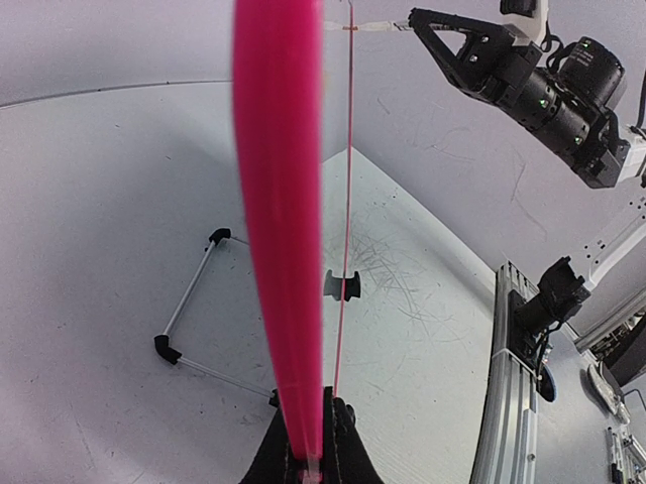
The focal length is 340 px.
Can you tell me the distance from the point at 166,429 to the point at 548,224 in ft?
2.506

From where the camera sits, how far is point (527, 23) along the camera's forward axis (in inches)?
8.76

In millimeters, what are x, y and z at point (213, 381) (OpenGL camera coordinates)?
(-78, -113, -243)

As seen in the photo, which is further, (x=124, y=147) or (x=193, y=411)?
(x=124, y=147)

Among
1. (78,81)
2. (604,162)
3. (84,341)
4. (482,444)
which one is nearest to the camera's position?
(84,341)

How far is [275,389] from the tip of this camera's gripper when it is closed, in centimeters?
18.9

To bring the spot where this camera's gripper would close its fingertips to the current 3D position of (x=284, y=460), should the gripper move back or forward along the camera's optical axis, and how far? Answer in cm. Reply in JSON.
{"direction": "back", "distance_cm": 3.0}

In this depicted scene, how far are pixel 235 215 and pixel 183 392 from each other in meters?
0.220

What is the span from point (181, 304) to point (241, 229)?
5.07 inches

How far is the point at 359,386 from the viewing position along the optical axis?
1.031 ft

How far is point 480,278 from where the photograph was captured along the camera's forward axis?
63.0cm

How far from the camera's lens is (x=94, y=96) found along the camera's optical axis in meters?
0.409

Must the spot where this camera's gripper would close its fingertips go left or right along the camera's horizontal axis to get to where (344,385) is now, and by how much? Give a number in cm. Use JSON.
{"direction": "right", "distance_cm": 2.9}

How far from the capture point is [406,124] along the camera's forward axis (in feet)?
2.331

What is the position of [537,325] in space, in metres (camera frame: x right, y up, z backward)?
(0.388, -0.155, -0.498)

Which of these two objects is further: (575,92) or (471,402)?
(471,402)

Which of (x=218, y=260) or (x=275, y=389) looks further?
(x=218, y=260)

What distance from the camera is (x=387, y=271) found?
1.566ft

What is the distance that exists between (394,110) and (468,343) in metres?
0.508

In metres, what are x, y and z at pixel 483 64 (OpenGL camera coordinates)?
(0.146, 0.148, -0.245)

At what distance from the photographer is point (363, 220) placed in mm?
544

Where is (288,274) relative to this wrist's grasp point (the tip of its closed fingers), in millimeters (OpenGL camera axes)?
(-3, 47, 54)

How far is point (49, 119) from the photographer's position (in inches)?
13.03

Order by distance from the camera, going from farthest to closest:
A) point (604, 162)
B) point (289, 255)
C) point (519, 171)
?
point (519, 171) → point (604, 162) → point (289, 255)

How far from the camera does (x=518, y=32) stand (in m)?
0.230

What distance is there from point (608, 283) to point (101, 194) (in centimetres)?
99.1

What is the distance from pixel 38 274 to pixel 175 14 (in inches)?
18.92
